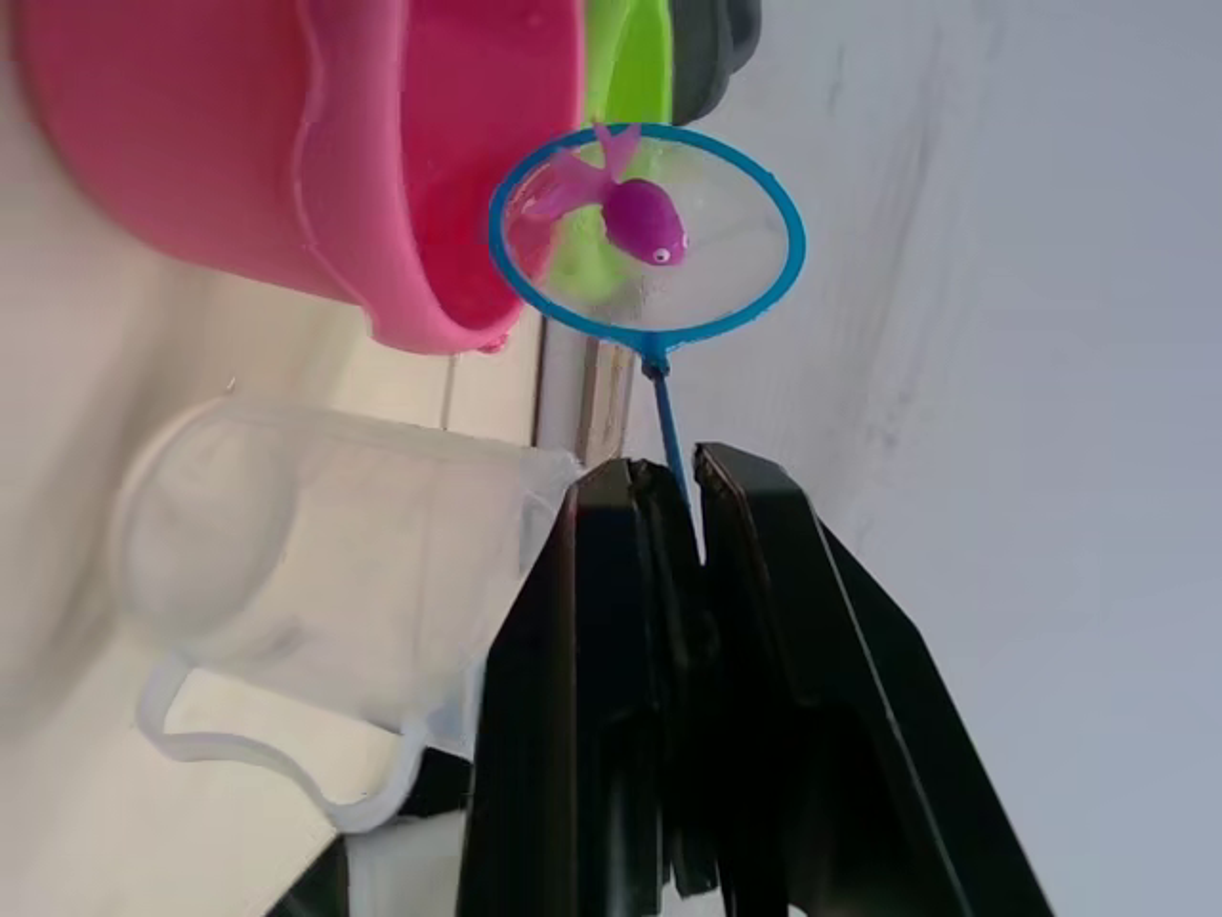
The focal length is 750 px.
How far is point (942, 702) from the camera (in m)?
0.061
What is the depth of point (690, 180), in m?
0.185
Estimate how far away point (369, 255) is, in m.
0.161
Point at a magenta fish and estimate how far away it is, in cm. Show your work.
Pixel: (638, 213)
Edge pixels: (552, 158), (675, 207)
Apparent size = sqrt((675 - 552)^2 + (207 - 158)^2) = 132 px
True size ≈ 3.1 cm
Depth = focal length * true size / apparent size = 750 * 3.1 / 132 = 17.6 cm
